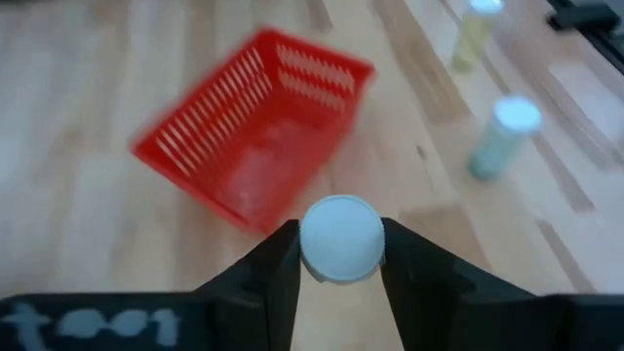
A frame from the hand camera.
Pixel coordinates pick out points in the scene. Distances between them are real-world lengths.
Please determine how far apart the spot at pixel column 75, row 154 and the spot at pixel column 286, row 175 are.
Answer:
0.203 m
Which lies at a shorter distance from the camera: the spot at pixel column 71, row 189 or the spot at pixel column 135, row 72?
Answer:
the spot at pixel column 71, row 189
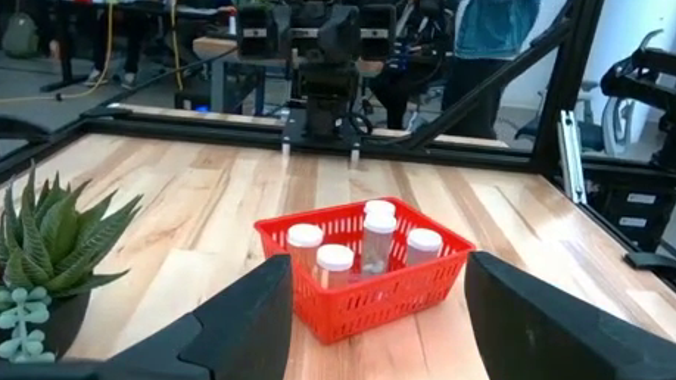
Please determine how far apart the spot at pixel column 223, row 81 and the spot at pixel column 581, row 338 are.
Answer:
2.077 m
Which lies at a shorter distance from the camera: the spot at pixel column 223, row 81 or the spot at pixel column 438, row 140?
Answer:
the spot at pixel column 438, row 140
